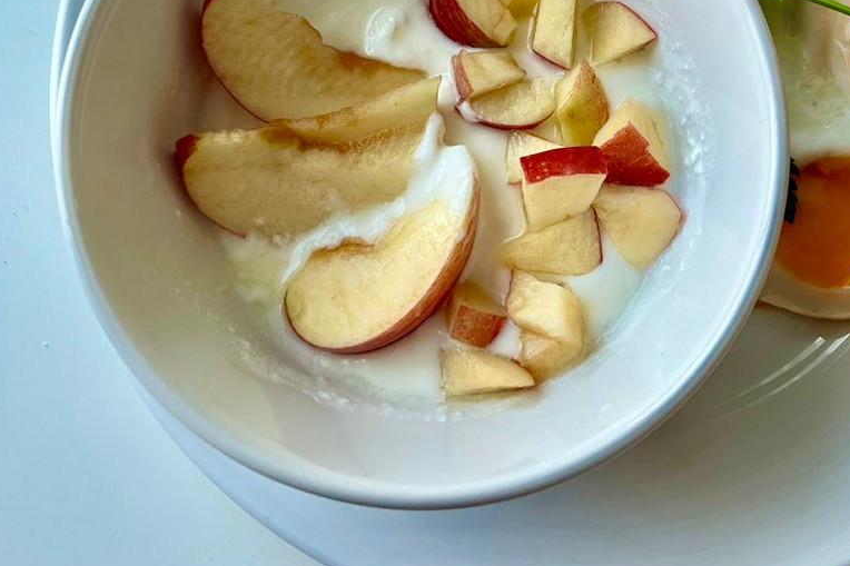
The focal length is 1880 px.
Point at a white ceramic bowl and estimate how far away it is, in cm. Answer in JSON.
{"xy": [173, 78], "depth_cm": 44.1}
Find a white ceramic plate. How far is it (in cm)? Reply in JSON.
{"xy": [787, 384], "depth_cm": 46.8}
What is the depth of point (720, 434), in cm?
46.6
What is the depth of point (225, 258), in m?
0.450
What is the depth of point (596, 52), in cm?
45.7
